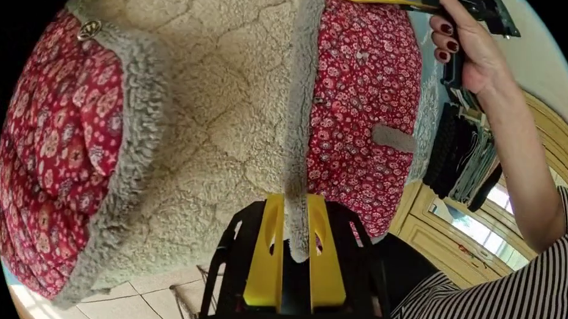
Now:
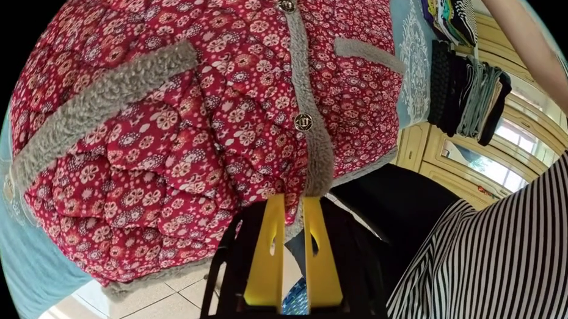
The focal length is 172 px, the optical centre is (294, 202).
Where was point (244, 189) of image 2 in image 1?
hidden
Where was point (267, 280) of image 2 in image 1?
on the gripper
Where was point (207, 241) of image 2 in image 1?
hidden
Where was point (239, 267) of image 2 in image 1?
on the gripper
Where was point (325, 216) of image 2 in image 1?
on the gripper
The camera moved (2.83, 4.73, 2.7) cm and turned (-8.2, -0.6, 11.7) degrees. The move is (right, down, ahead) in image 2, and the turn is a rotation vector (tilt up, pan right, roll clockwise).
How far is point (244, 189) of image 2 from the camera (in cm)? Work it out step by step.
Same point in image 1: hidden, so can't triangulate
Estimated depth ≈ 15.6 cm
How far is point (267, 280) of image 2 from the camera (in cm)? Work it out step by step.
Same point in image 1: it moves with the camera, so can't triangulate
Estimated depth ≈ 6.9 cm
